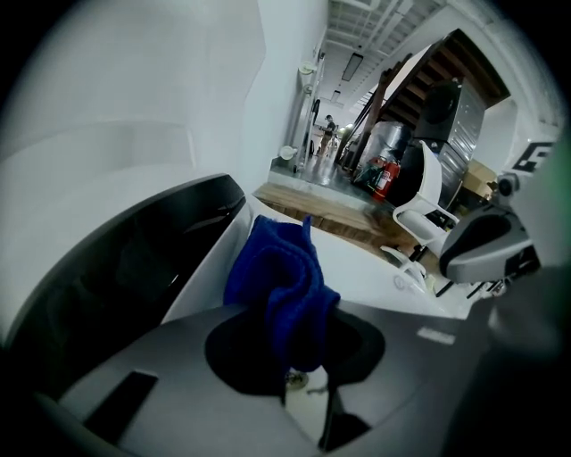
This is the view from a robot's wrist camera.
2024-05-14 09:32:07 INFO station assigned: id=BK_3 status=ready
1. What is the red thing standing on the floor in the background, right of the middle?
It looks like a fire extinguisher.
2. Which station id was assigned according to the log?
BK_3
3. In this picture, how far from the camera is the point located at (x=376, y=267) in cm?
19.1 centimeters
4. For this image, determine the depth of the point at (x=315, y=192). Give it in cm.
112.4 centimeters
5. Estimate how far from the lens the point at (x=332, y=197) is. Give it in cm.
112.4 centimeters
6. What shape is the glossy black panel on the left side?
Long and curved, with rounded ends
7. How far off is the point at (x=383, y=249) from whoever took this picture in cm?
92.0 centimeters
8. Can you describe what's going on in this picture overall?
A gripper is close to a crumpled cloth, with smooth white surfaces and a glossy black panel nearby. Beyond it is a bright indoor space with a wooden floor section, a white chair and a staircase. The view is through a wide-angle lens with dark corners.
